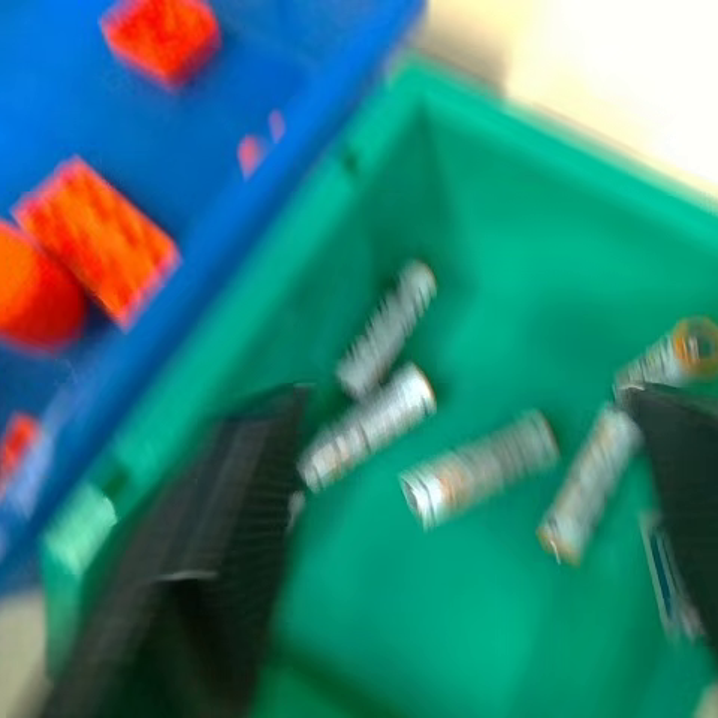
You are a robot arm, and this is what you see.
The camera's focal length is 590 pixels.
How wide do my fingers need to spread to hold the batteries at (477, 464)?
0.018 meters.
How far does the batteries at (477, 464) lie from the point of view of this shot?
0.186 meters.
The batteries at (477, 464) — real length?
0.052 meters.
